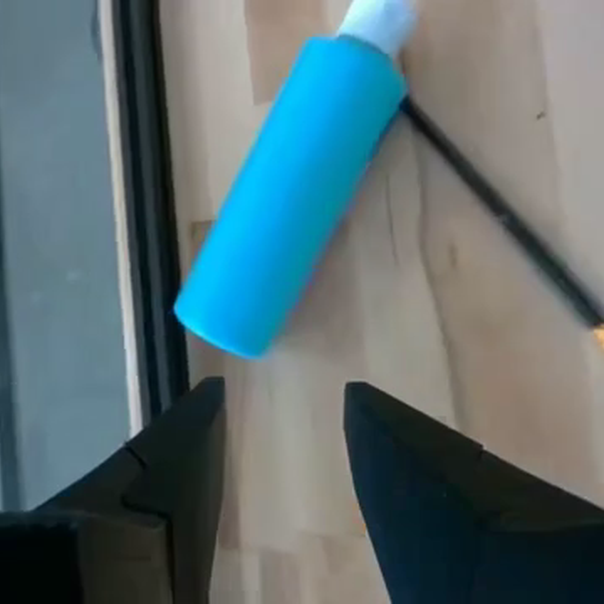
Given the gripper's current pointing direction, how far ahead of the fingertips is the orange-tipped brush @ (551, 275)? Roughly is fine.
11cm

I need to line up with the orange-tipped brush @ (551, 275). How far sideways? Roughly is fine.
11cm to the right

